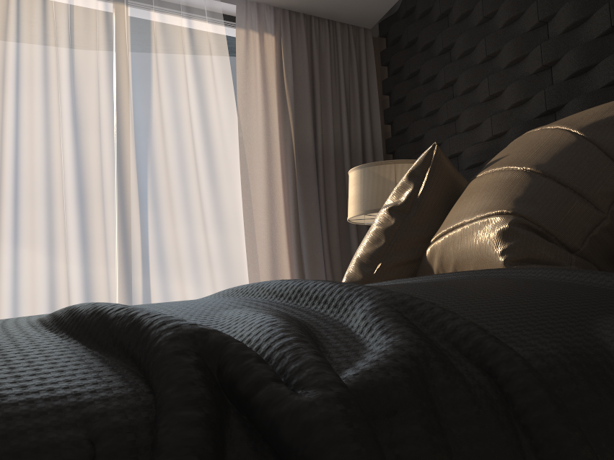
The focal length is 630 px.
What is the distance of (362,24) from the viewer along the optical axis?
14.0 ft

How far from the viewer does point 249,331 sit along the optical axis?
0.36 m

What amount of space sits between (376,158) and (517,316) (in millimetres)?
3820

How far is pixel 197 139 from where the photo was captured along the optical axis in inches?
148

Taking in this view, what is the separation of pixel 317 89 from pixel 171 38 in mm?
919

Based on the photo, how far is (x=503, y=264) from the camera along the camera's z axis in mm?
1120

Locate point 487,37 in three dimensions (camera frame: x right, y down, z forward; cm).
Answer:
(88, -94, 302)

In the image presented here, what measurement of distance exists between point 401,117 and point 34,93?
6.61 feet

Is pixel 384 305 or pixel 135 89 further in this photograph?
pixel 135 89

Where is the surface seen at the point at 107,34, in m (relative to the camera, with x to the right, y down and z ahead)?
(-1.06, -1.06, 3.60)

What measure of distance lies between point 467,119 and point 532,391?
9.95ft

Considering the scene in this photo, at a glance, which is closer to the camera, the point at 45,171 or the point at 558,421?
the point at 558,421

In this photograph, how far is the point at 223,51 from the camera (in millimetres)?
3875

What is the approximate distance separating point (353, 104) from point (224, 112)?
35.0 inches

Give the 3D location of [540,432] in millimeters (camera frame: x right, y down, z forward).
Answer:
(112, 98, 294)

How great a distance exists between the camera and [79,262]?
340cm

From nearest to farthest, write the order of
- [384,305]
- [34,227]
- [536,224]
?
[384,305] → [536,224] → [34,227]

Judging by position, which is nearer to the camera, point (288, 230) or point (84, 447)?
point (84, 447)

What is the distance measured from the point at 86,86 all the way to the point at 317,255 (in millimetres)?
1546

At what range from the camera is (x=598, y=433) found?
31cm

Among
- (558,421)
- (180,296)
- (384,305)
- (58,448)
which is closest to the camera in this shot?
(58,448)

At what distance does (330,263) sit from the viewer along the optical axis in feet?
12.7

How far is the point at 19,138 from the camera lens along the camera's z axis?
3.29m
